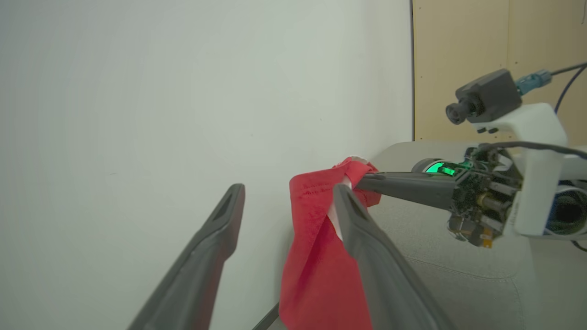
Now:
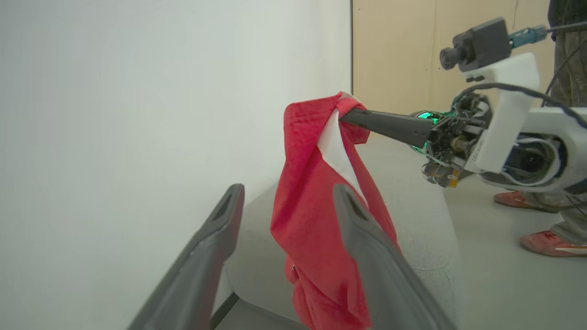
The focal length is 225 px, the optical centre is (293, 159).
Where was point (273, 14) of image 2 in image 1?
[337, 28]
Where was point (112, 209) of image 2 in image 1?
[212, 203]
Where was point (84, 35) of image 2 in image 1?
[196, 68]
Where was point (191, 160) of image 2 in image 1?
[269, 164]
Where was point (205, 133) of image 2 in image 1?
[280, 141]
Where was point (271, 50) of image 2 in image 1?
[335, 61]
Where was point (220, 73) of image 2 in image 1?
[292, 88]
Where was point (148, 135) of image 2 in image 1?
[238, 144]
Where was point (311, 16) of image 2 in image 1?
[373, 22]
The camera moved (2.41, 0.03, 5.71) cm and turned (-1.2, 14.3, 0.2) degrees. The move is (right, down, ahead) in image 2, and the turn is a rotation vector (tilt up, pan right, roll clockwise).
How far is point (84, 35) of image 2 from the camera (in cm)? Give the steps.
In image 1: (196, 68)
Lens distortion: too large to triangulate
Depth ≈ 34.1 cm
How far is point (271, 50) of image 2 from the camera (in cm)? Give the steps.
In image 1: (335, 61)
Lens distortion: small
Corrected for the turn = (335, 61) rotated by (1.2, -14.3, -0.2) degrees = (278, 57)
Parallax in x = 278 - 271 = 7 px, too small to triangulate
Depth ≈ 77.2 cm
